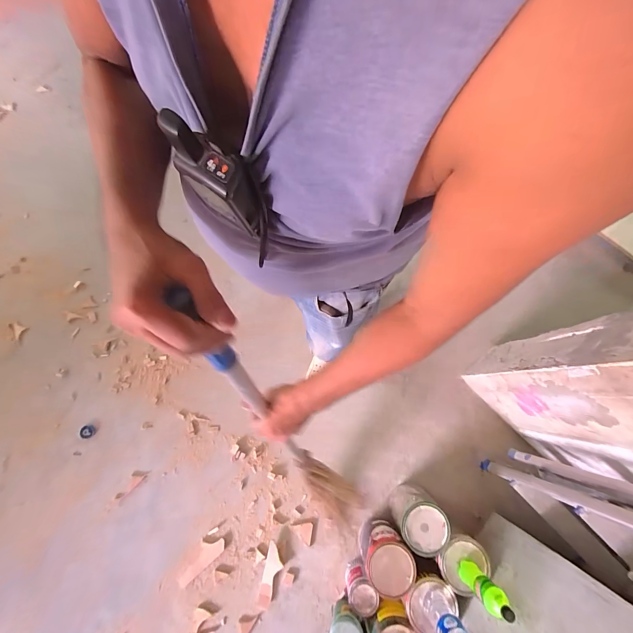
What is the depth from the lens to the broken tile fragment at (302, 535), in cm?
117.9
